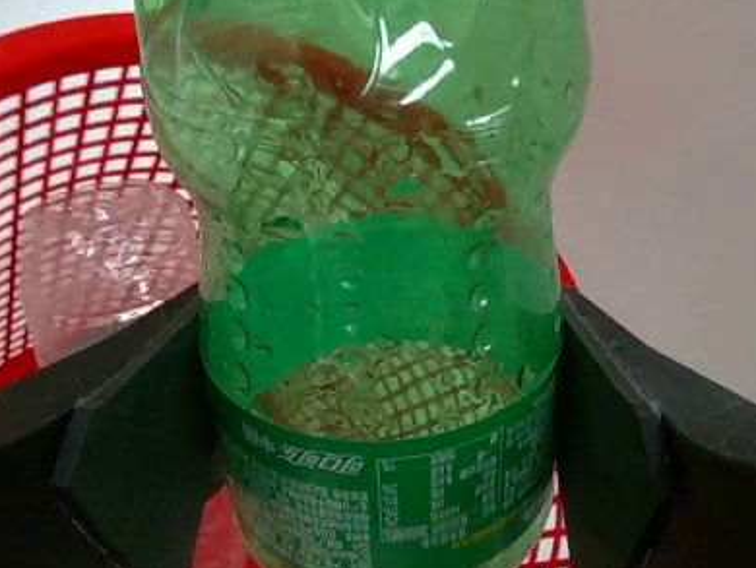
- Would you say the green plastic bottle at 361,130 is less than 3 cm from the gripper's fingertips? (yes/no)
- No
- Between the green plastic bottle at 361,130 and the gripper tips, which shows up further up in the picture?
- The green plastic bottle at 361,130
